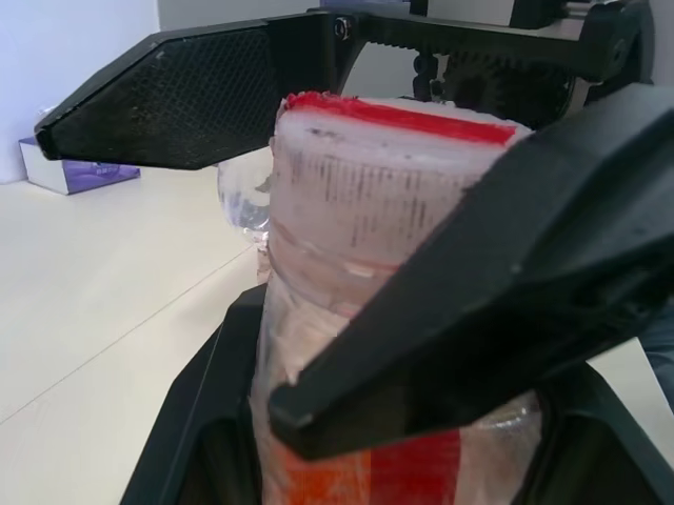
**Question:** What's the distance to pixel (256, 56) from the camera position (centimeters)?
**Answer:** around 8.4 centimeters

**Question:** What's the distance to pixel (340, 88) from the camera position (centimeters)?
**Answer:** around 10.7 centimeters

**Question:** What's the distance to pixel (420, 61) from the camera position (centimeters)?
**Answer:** around 10.3 centimeters

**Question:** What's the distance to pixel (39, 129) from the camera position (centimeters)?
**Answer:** around 6.6 centimeters

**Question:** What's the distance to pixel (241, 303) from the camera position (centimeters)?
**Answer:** around 7.9 centimeters

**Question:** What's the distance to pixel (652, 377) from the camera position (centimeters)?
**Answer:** around 32.4 centimeters

